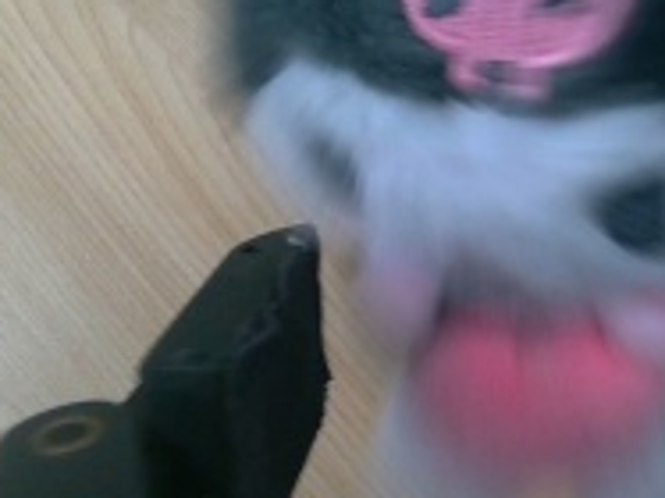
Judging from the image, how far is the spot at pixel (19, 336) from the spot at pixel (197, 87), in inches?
About 3.4 in.
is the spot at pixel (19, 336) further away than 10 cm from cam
Yes.
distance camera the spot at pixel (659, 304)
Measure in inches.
About 2.6 in.
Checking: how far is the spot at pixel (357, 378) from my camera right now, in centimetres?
Maybe 22.5 cm.
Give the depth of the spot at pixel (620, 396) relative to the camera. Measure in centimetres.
Roughly 6.8 cm.
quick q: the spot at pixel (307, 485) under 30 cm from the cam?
Yes.
